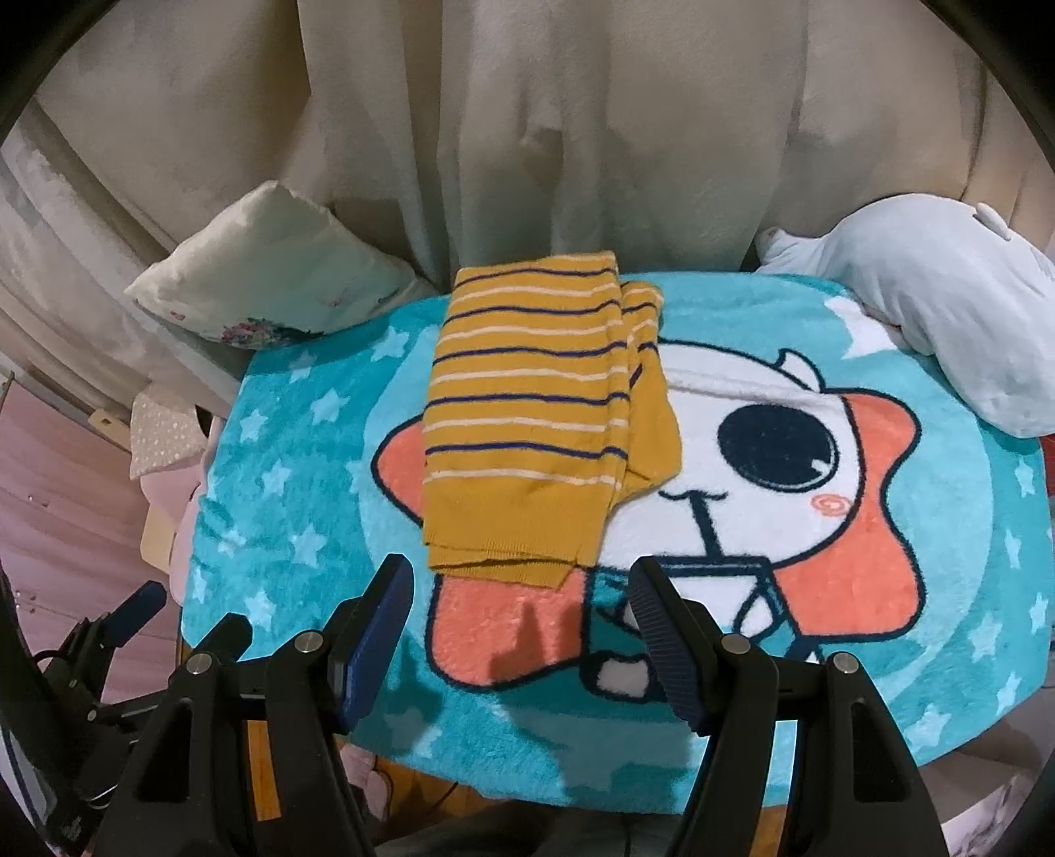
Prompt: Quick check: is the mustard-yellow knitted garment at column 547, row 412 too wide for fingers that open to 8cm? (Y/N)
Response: Y

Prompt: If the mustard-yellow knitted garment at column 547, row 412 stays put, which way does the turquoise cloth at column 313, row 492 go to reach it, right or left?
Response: right

